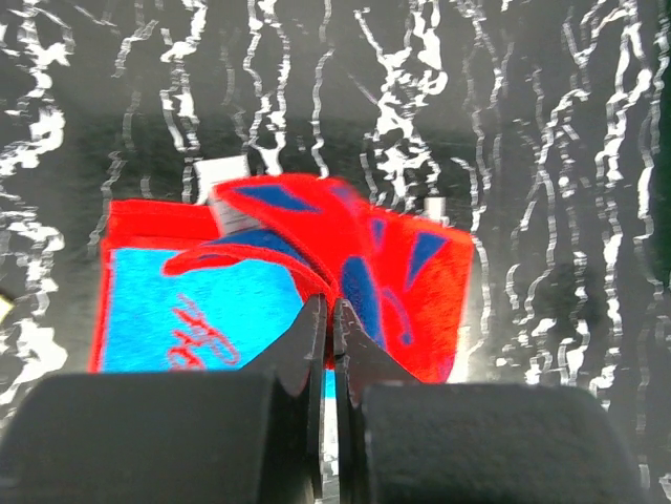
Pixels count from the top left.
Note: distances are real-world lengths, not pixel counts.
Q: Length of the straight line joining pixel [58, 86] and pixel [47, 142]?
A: I get 0.038 m.
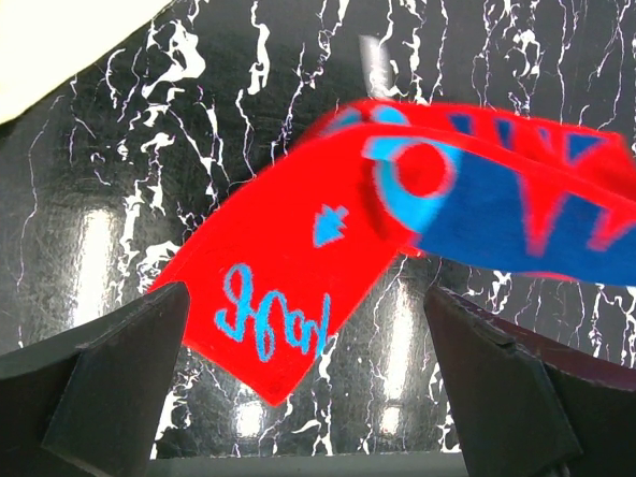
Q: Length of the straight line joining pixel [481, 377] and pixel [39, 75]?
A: I get 0.302 m.
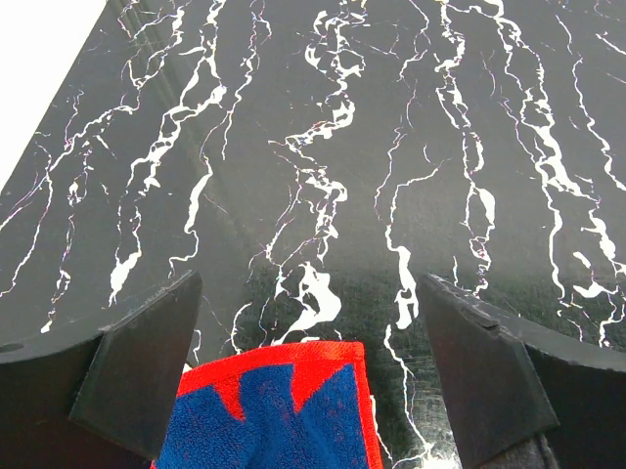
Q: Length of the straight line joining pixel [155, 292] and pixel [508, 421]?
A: I get 0.104 m.
